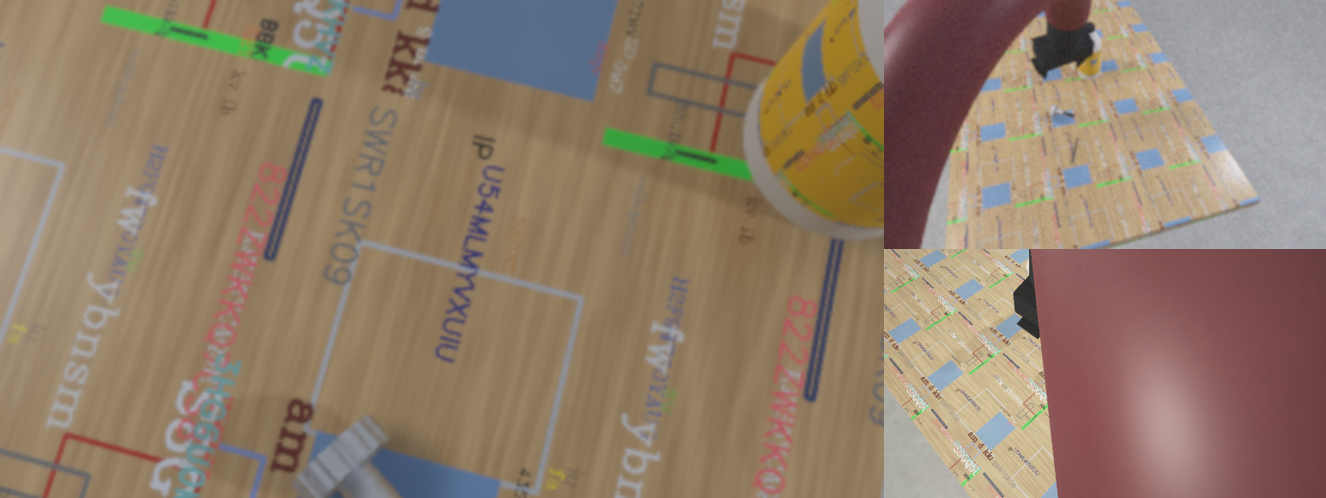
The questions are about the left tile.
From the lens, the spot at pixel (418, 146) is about 304 millimeters away.
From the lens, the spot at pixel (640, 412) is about 287 millimeters away.
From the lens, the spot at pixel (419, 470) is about 284 millimeters away.
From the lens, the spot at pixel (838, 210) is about 272 millimeters away.
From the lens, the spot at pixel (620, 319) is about 292 millimeters away.
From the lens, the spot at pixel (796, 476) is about 282 millimeters away.
